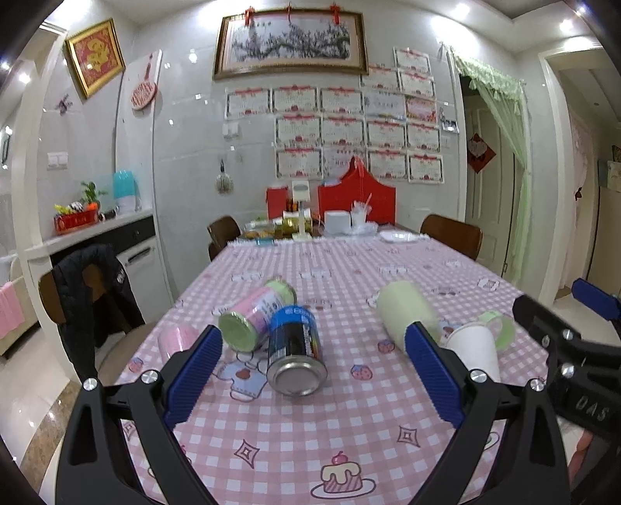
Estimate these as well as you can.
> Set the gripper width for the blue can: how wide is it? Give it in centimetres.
5.9 centimetres.
